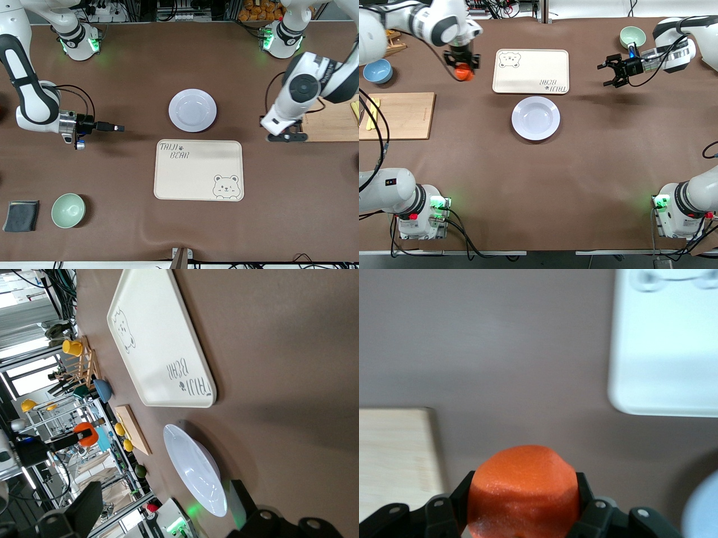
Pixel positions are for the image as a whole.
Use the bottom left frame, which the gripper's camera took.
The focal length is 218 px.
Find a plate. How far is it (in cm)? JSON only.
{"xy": [196, 476], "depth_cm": 51.7}
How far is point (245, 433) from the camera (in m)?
0.30
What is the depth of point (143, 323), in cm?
42.6
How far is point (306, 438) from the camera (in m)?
0.22
